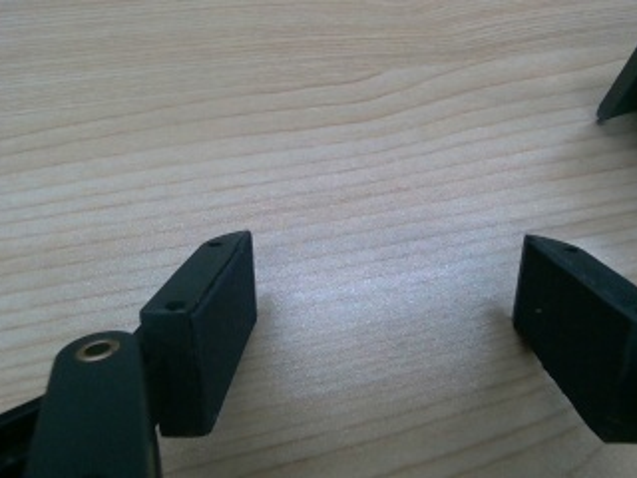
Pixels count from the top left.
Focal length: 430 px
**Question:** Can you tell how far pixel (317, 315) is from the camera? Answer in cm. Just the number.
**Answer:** 11.0

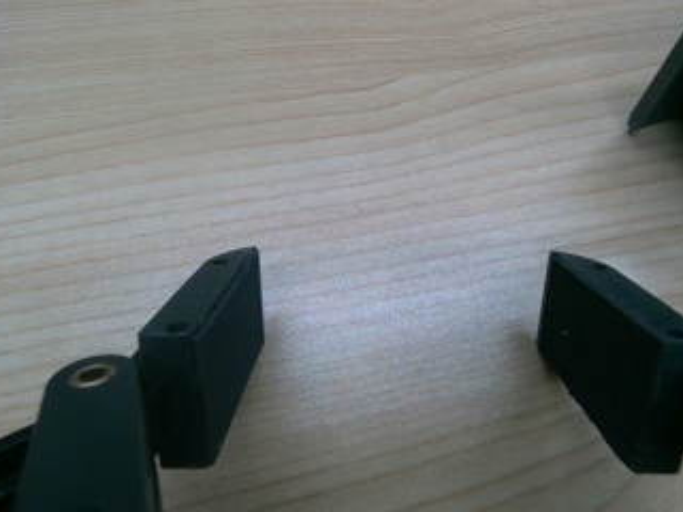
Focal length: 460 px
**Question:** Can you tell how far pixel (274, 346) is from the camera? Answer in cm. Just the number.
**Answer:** 10.9

